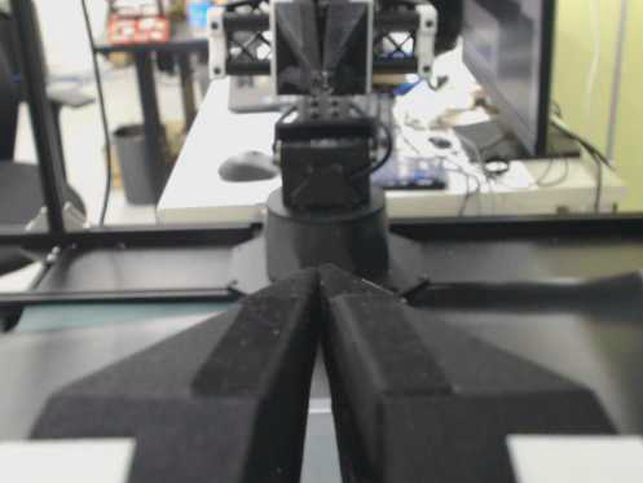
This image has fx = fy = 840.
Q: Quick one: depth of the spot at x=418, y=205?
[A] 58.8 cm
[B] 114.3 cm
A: [B] 114.3 cm
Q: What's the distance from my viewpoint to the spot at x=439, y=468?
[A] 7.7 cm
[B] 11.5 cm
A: [A] 7.7 cm
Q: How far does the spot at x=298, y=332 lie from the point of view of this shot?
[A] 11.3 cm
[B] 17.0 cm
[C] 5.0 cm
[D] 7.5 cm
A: [A] 11.3 cm
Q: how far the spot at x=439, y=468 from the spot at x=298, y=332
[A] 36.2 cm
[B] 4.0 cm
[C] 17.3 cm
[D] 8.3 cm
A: [B] 4.0 cm
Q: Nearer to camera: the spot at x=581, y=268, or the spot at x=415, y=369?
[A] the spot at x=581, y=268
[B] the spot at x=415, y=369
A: [B] the spot at x=415, y=369
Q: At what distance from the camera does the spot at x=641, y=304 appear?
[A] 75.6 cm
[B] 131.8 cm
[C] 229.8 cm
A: [A] 75.6 cm
